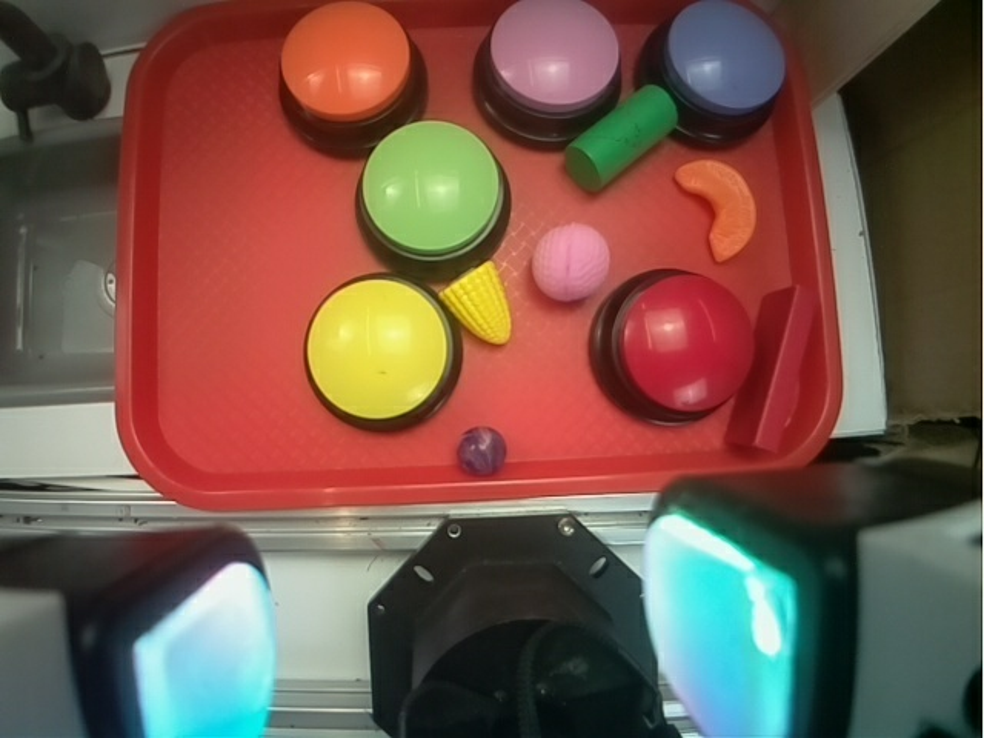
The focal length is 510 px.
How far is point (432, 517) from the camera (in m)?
0.283
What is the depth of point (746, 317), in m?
0.267
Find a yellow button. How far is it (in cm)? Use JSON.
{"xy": [377, 334], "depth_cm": 25.2}
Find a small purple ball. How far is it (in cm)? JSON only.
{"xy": [483, 445], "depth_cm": 26.6}
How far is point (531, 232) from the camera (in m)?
0.295
